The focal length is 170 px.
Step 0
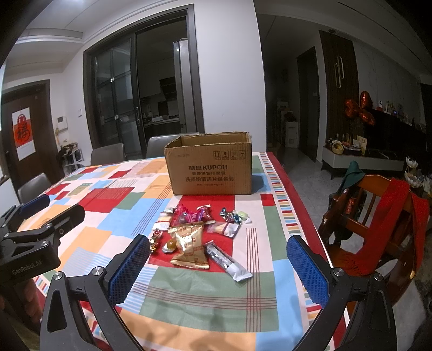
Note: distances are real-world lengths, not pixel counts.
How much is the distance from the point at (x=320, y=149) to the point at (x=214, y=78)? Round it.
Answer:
Close to 2.1 meters.
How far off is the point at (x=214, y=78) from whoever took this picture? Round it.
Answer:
Approximately 1.3 meters.
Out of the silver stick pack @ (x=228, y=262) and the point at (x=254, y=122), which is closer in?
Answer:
The silver stick pack @ (x=228, y=262) is closest.
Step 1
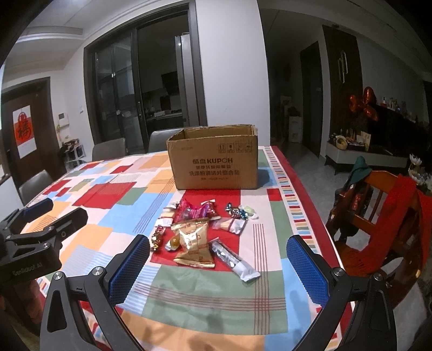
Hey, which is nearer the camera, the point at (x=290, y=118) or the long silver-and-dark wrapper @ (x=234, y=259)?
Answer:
I'd say the long silver-and-dark wrapper @ (x=234, y=259).
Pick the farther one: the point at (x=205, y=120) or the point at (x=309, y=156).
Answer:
It's the point at (x=309, y=156).
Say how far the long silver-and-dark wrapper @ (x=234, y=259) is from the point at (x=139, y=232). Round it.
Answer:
My estimate is 0.2 meters.
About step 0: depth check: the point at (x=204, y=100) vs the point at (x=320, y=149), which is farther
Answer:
The point at (x=320, y=149) lies farther out.
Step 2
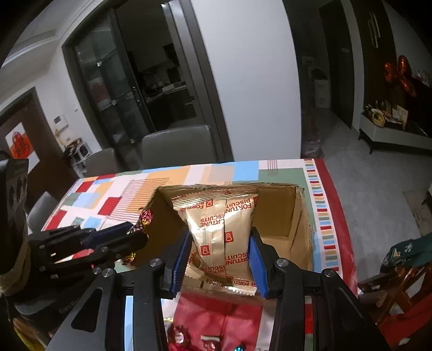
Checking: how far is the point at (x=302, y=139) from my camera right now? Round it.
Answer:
I'd say 1.4 meters.
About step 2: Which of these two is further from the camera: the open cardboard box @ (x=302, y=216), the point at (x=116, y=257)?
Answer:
It would be the open cardboard box @ (x=302, y=216).
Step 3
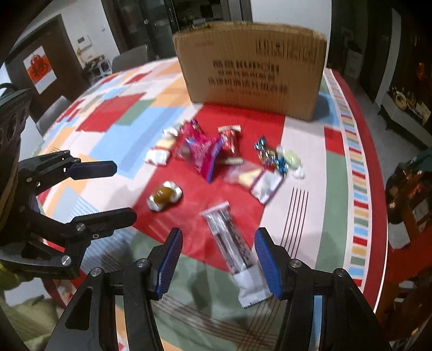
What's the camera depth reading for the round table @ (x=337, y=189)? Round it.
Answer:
The round table @ (x=337, y=189) sits about 0.2 meters away.
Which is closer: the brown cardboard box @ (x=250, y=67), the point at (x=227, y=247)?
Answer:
The point at (x=227, y=247), by the look of it.
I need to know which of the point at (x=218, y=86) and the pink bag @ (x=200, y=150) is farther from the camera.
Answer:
That would be the point at (x=218, y=86).
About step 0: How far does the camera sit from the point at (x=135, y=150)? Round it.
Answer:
Around 1.8 meters.
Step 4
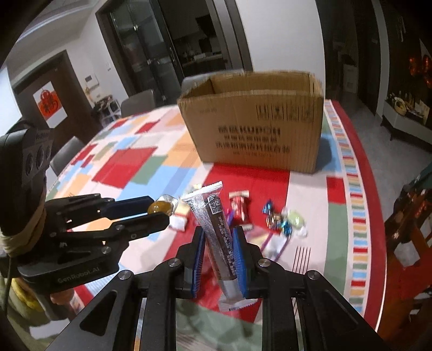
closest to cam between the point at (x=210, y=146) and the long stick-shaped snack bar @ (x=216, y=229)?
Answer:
Should be the long stick-shaped snack bar @ (x=216, y=229).
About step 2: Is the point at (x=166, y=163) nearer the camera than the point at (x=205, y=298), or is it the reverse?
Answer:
Going with the point at (x=205, y=298).
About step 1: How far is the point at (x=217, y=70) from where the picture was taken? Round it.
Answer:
Somewhere near 1.2 meters.
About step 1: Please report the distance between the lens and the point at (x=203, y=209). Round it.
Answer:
The camera is 0.3 meters from the point at (x=203, y=209).
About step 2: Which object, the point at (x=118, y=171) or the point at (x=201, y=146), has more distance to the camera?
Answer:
The point at (x=118, y=171) is more distant.
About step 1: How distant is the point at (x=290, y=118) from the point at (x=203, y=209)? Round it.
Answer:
Around 3.6 meters.
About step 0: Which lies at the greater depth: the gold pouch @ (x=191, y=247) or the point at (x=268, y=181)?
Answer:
The point at (x=268, y=181), it's more distant.
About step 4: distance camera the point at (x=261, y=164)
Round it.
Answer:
The camera is 0.3 meters from the point at (x=261, y=164).
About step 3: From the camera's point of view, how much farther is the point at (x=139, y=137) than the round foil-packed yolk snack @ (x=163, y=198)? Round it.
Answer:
0.1 meters behind.
